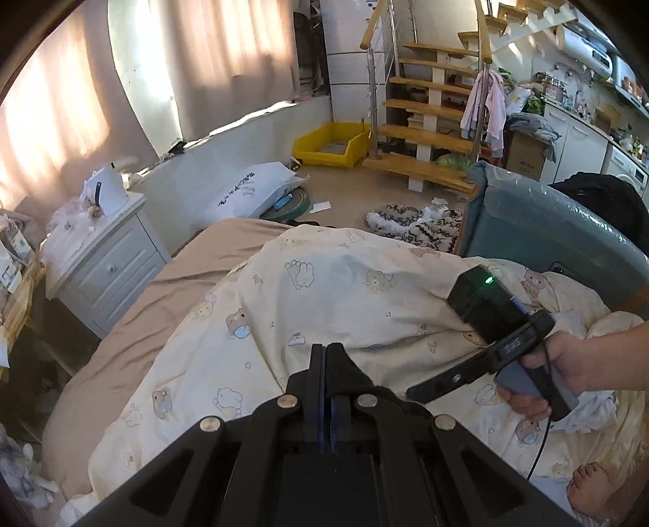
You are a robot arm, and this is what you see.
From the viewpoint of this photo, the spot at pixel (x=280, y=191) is 132.1 cm away.
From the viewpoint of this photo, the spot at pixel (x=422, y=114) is 156.1 cm away.
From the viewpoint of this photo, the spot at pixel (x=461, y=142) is 120.8 cm away.
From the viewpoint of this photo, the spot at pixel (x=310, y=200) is 137.6 cm away.
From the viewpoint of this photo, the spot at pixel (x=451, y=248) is 87.2 cm away.
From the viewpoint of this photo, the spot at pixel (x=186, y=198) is 112.6 cm away.
